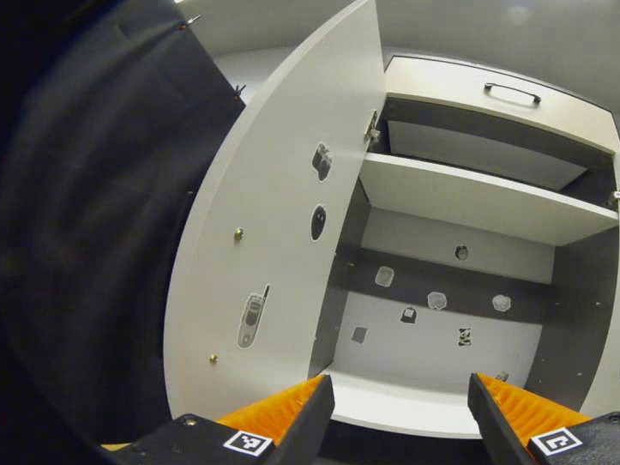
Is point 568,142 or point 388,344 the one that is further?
point 388,344

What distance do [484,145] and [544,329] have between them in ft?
0.68

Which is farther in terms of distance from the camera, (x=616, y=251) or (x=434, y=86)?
(x=434, y=86)

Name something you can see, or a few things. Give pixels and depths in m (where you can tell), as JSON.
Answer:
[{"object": "handle", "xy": [511, 93], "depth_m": 0.137}, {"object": "shoe cabinet", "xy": [473, 206]}]

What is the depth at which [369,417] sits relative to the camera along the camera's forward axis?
13.3 cm

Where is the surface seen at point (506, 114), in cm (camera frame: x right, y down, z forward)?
(12.4, -9.7, 13.5)

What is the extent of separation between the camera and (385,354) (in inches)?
8.88

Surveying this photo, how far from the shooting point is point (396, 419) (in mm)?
132

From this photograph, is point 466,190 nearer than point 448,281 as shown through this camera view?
Yes

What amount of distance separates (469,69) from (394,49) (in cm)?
22.3

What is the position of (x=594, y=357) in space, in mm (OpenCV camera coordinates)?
(174, 96, 86)

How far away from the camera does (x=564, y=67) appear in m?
0.22

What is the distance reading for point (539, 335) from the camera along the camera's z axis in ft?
0.58

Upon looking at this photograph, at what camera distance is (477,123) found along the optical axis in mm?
158

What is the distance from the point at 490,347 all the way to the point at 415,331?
77 mm

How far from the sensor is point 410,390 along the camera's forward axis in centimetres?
18.6

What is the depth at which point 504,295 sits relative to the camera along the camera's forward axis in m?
0.20

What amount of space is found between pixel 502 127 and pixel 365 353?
0.819 feet
